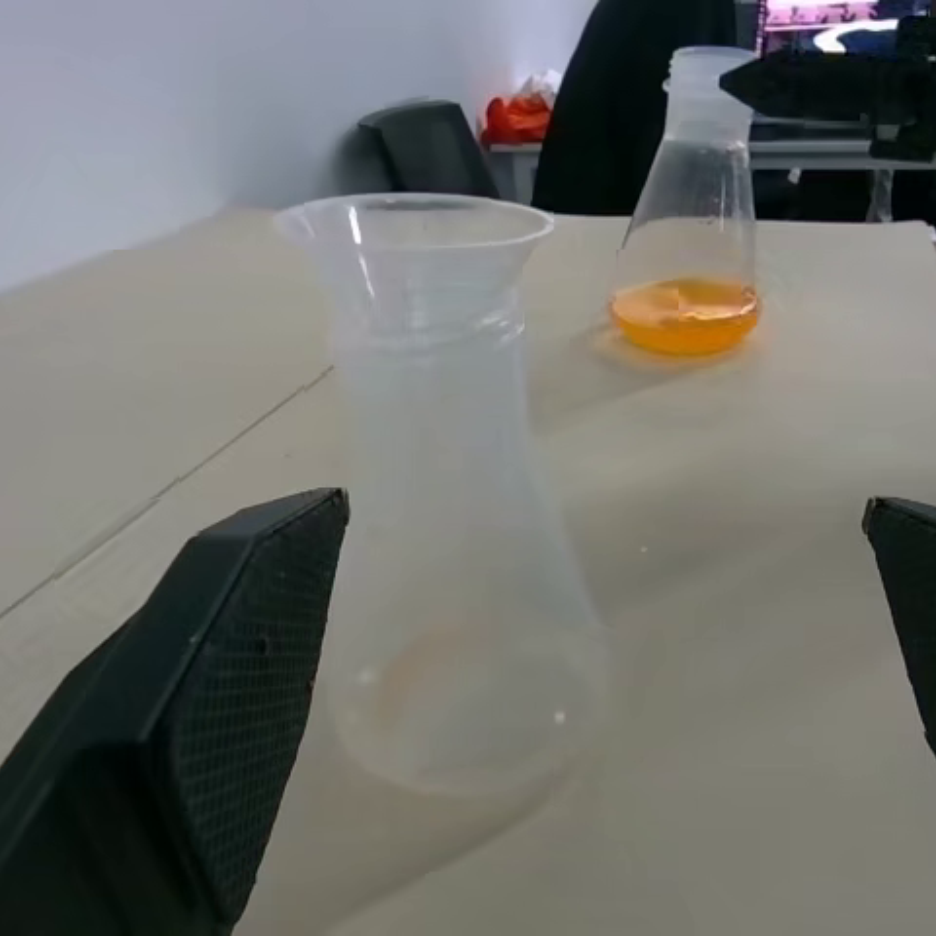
Width across the orange liquid at column 673, row 316, please.

The estimated width of the orange liquid at column 673, row 316 is 4.4 cm.

